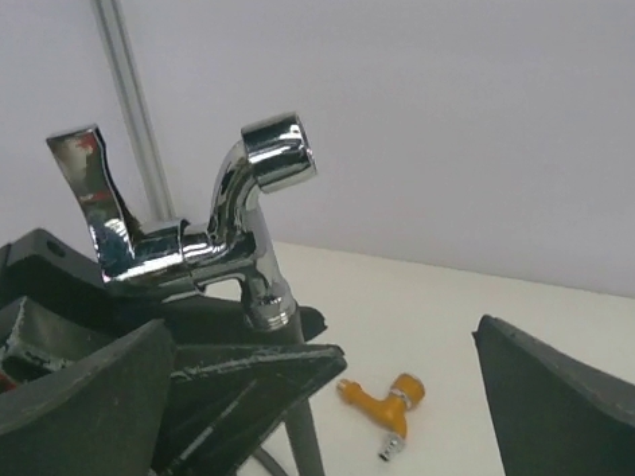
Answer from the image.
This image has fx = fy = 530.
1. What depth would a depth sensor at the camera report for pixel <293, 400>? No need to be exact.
201mm.
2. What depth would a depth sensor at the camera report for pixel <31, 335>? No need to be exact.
143mm.
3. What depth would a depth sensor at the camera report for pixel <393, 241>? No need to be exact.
864mm.
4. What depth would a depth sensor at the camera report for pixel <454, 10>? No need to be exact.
645mm.
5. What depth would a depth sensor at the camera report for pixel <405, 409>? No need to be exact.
605mm.
